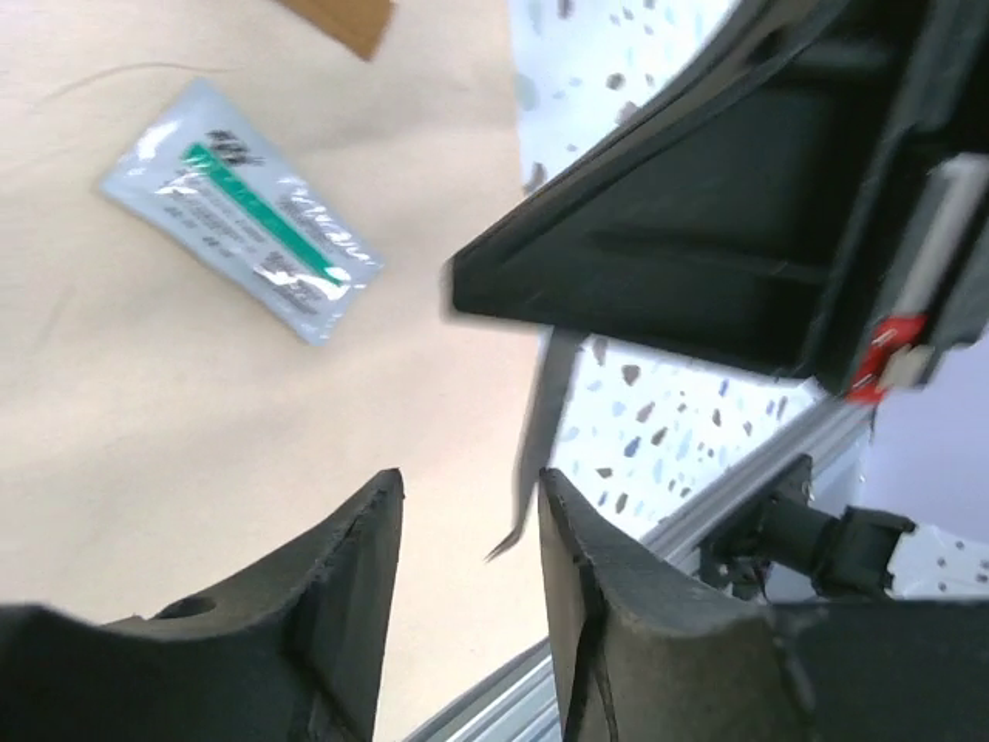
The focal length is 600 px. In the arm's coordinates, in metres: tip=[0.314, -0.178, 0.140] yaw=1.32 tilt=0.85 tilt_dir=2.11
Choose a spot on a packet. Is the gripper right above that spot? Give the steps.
Packet: pixel (201, 173)
Going straight down, the gripper lands at: (283, 368)
Gap right in the image ≈ -0.024 m
Gap up in the image ≈ 0.074 m
Image right, in the arm's axes = (cos(yaw), sin(yaw)) = (cos(1.32), sin(1.32)) = (0.248, 0.969)
Image up, in the arm's axes = (-sin(yaw), cos(yaw)) = (-0.969, 0.248)
Move = gap right · image right + gap up · image up = -0.024 · (0.248, 0.969) + 0.074 · (-0.969, 0.248) = (-0.078, -0.005) m
Target = tip + move = (0.314, -0.178) + (-0.078, -0.005) = (0.236, -0.183) m
Distance to move = √((-0.078)² + (-0.005)²) = 0.078 m
Lined up (within 0.02 m)? 0.078 ≥ 0.02, so no
